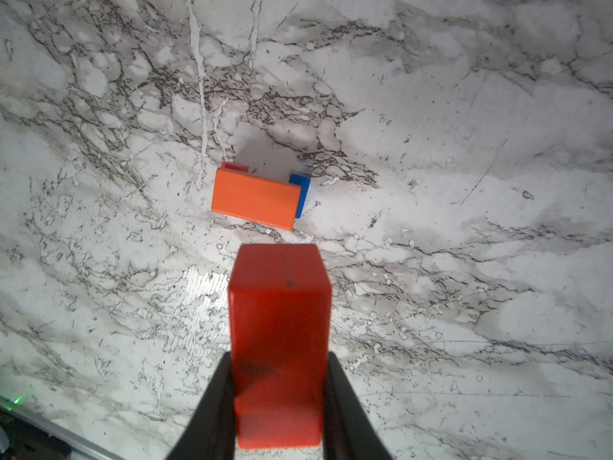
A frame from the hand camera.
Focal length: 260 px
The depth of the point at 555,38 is 19.1 cm.
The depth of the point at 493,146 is 20.7 cm.
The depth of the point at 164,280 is 23.9 cm.
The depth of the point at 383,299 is 23.7 cm.
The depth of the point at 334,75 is 19.7 cm.
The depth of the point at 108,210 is 22.6 cm.
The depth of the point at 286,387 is 8.2 cm.
